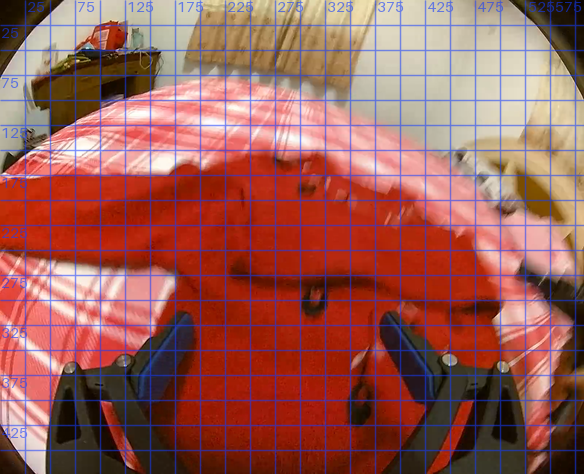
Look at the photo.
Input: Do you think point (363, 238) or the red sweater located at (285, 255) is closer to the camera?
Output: the red sweater located at (285, 255)
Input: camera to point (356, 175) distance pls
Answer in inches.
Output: 13.0 inches
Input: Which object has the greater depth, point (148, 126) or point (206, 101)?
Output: point (206, 101)
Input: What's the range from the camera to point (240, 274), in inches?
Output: 5.7 inches
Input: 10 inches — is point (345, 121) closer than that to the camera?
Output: no
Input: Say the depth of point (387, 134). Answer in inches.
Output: 33.0 inches
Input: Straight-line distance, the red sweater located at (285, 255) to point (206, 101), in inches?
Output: 20.0 inches
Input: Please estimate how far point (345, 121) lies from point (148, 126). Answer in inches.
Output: 26.3 inches
